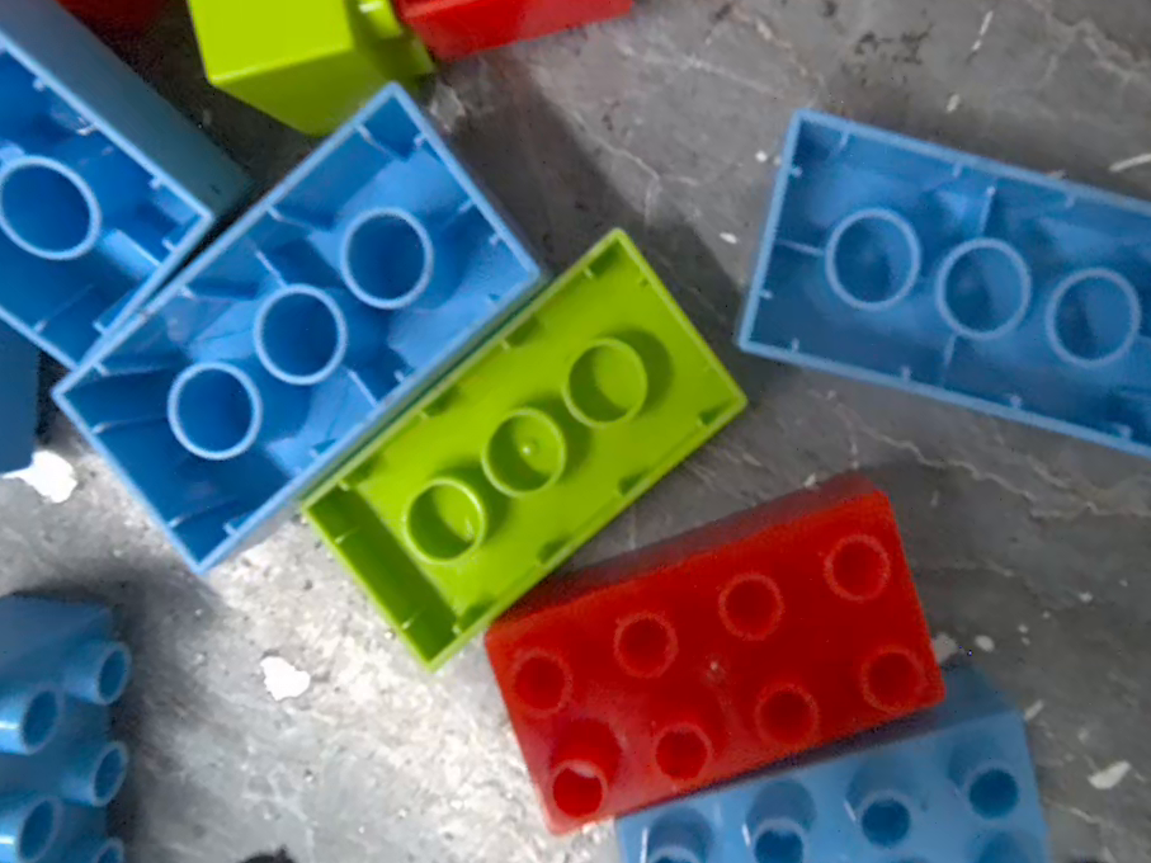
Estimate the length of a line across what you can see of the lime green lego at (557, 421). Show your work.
Real size ≈ 6.4 cm
Opposite edges: (364, 586), (684, 314)
Size in pixels = sqrt((684 - 364)^2 + (586 - 314)^2) = 420 px
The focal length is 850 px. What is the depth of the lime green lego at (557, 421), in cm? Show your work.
Depth = focal length * real size / size in pixels = 850 * 6.4 / 420 = 13.0 cm
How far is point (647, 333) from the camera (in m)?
0.133
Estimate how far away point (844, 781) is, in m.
0.131
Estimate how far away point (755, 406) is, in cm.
14.4
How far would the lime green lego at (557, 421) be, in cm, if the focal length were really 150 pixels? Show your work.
Depth = focal length * real size / size in pixels = 150 * 6.4 / 420 = 2.3 cm
